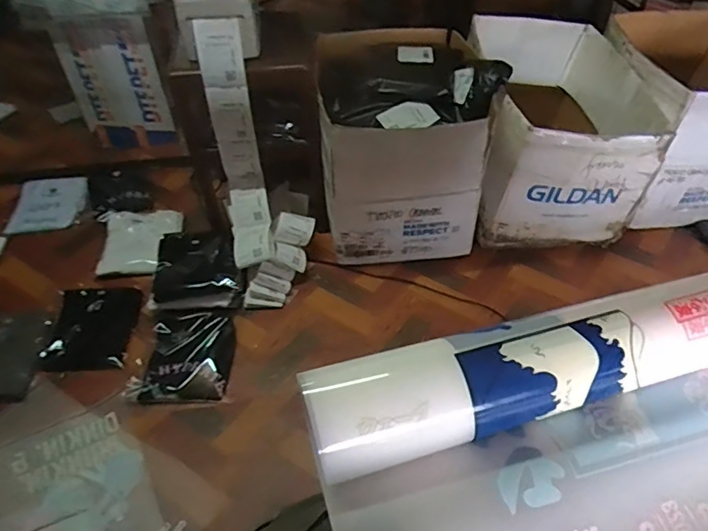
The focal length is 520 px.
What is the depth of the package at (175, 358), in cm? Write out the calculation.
Opposite edges: (129, 381), (229, 381)
Physical span ~ 25.1 cm
Apparent span = 229 - 129 = 100 px
Distance = focal length * physical span / apparent span = 520 * 25.1 / 100 = 130.5 cm
